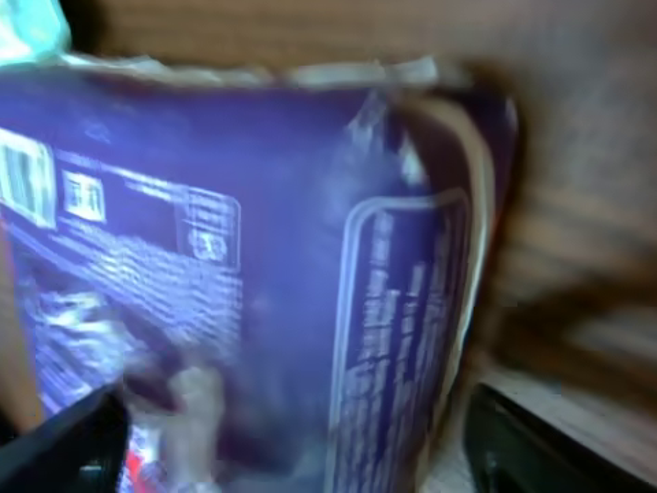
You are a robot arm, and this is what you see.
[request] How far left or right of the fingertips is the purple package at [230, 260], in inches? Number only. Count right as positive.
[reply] -0.4
